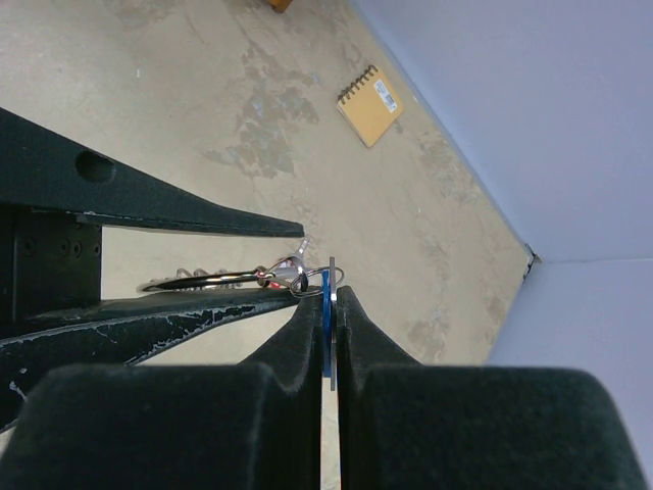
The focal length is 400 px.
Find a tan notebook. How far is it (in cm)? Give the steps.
Position in the image: (370, 104)
Edge pixels: (352, 83), (389, 125)
Size in pixels = √((389 - 352)² + (125 - 83)²) = 56 px
Physical size ≈ 8.4 cm
Depth = focal length · physical size / size in pixels = 400 · 8.4 / 56 = 60.0 cm
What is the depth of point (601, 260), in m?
0.75
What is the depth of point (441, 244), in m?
0.67
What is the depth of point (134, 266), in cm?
41.9
